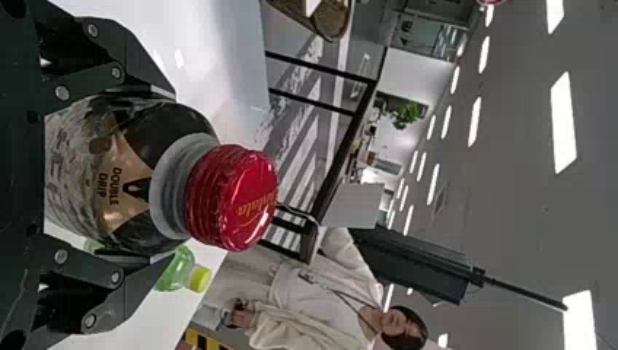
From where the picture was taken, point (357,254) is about 1.80 m away.
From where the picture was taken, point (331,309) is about 1.61 m away.
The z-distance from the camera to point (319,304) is 1.61 m.
